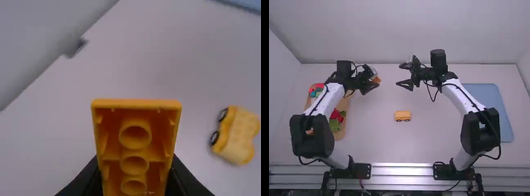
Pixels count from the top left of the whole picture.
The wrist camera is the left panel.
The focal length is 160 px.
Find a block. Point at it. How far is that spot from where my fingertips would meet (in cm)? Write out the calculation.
Where the fingertips would meet: at (134, 157), depth ~ 9.5 cm
Block: at (134, 155), depth ~ 6.6 cm
Forward = object depth - fingertip depth = 6.6 - 9.5 = -2.9 cm
Right of the fingertips ~ 0.0 cm
Down from the fingertips ~ -1.1 cm
Straight-line distance = sqrt(forward**2 + right**2 + down**2) = sqrt((-2.9)**2 + 0.0**2 + (-1.1)**2) = 3.1 cm
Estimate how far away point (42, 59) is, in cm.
36.9
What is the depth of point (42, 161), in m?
0.28
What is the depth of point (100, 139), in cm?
6.4
